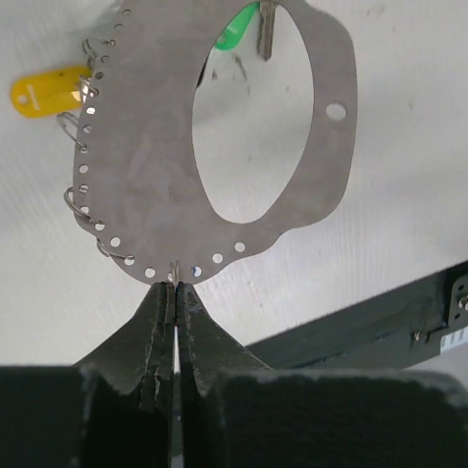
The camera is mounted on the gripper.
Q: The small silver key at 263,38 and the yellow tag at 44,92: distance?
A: 4.9 in.
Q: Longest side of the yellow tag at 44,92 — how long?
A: 1.4 in.
